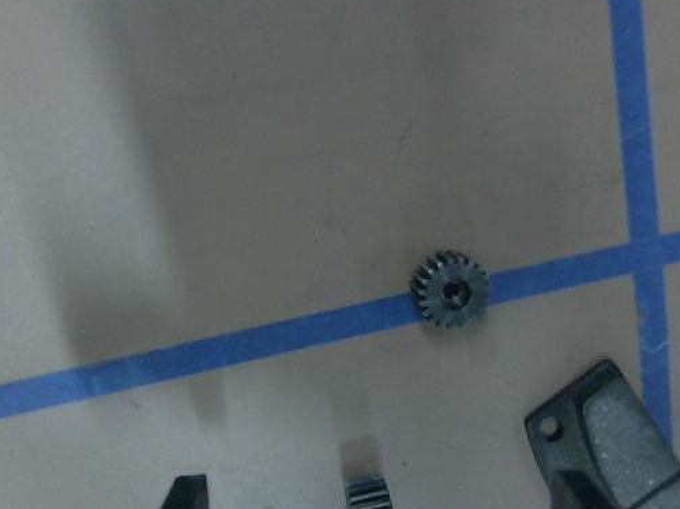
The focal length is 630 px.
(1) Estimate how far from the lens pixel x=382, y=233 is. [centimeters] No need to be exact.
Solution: 18 centimeters
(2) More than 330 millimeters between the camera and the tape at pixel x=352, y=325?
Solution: no
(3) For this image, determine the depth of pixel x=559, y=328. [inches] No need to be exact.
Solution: 8 inches
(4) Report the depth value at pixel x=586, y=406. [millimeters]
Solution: 197 millimeters
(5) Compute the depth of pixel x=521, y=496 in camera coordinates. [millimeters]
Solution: 210 millimeters
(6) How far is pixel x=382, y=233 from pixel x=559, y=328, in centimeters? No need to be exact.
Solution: 7 centimeters
